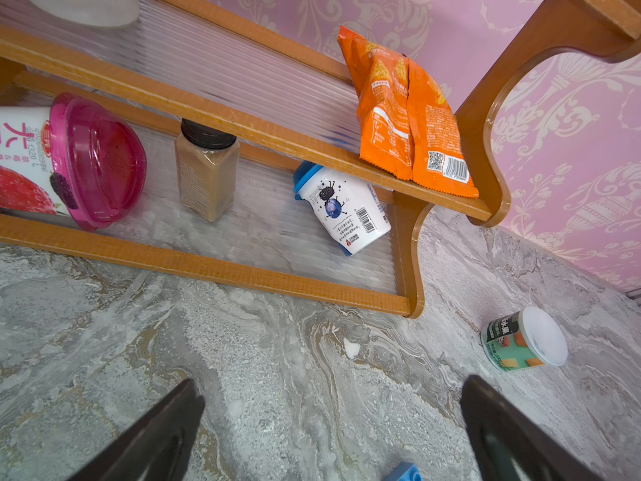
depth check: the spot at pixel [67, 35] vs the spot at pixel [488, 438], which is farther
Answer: the spot at pixel [67, 35]
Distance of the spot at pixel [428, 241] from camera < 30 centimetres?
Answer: no
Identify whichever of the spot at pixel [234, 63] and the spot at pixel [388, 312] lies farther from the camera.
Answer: the spot at pixel [388, 312]
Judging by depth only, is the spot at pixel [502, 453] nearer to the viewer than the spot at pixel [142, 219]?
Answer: yes
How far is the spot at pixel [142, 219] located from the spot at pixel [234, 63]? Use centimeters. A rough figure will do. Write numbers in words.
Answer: seventeen centimetres
